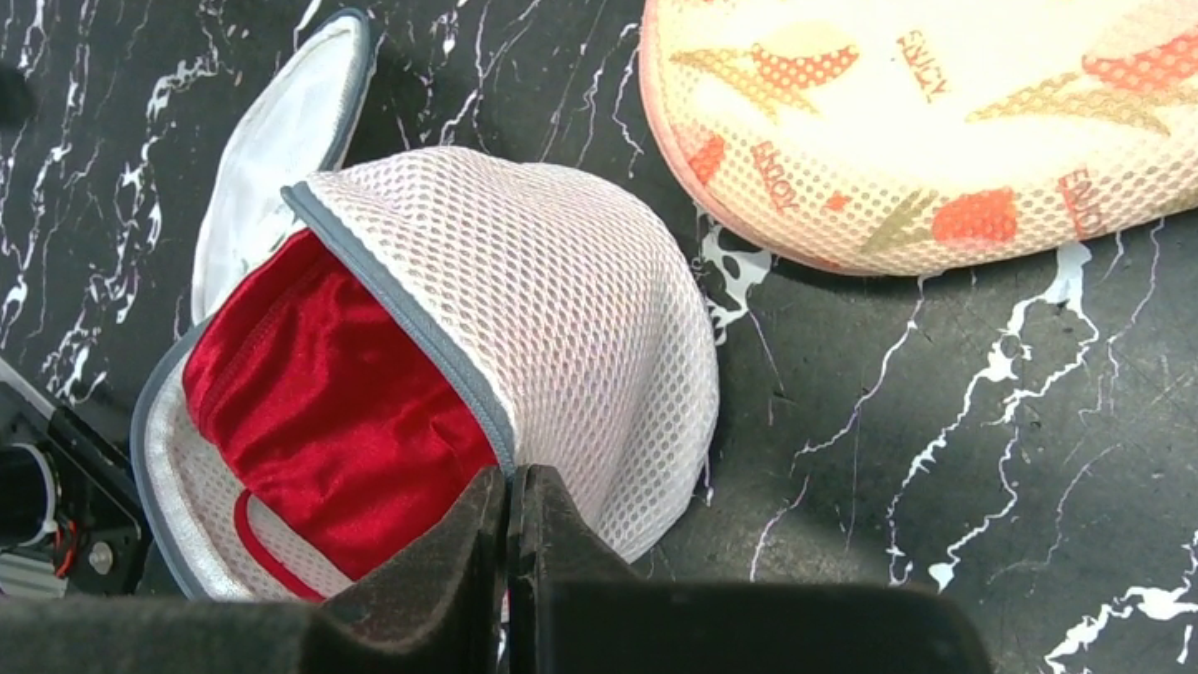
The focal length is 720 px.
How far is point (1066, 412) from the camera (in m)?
0.218
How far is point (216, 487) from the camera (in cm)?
24.2
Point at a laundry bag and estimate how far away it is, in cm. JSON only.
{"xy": [465, 331], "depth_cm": 14.9}
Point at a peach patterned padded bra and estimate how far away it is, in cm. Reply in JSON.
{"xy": [910, 133], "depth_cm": 19.2}
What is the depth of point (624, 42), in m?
0.285
